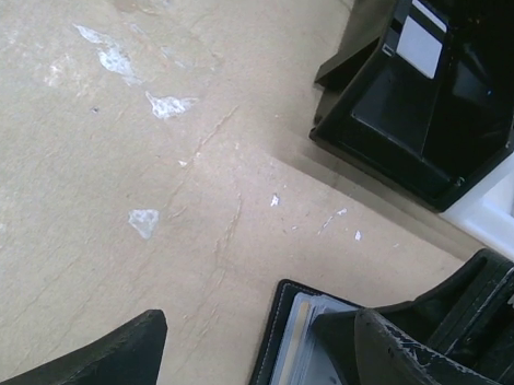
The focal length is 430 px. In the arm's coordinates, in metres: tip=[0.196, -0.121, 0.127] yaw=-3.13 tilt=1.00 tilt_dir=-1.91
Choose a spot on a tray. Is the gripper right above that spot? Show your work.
Tray: at (495, 113)
Where the gripper would land: (173, 304)
Error right in the picture ≈ 0.204 m
Error up in the picture ≈ 0.130 m
Picture right, in the arm's axes = (cos(yaw), sin(yaw)) = (cos(-3.13), sin(-3.13)) = (-1.000, -0.012)
Picture up, in the arm's axes = (-sin(yaw), cos(yaw)) = (0.012, -1.000)
Move = error right · picture right + error up · picture up = 0.204 · (-1.000, -0.012) + 0.130 · (0.012, -1.000) = (-0.202, -0.132) m
Goal = tip + move = (0.196, -0.121) + (-0.202, -0.132) = (-0.006, -0.253) m
Length of the move = √((-0.202)² + (-0.132)²) = 0.241 m
Lined up (within 0.02 m)? 0.241 ≥ 0.02, so no
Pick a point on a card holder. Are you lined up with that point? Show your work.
Card holder: at (293, 381)
Where the gripper would land: (173, 304)
Error right in the picture ≈ 0.074 m
Error up in the picture ≈ -0.050 m
Picture right, in the arm's axes = (cos(yaw), sin(yaw)) = (cos(-3.13), sin(-3.13)) = (-1.000, -0.012)
Picture up, in the arm's axes = (-sin(yaw), cos(yaw)) = (0.012, -1.000)
Move = error right · picture right + error up · picture up = 0.074 · (-1.000, -0.012) + (-0.050) · (0.012, -1.000) = (-0.075, 0.049) m
Goal = tip + move = (0.196, -0.121) + (-0.075, 0.049) = (0.121, -0.072) m
Length of the move = √((-0.075)² + 0.049²) = 0.090 m
Lined up (within 0.02 m)? 0.090 ≥ 0.02, so no
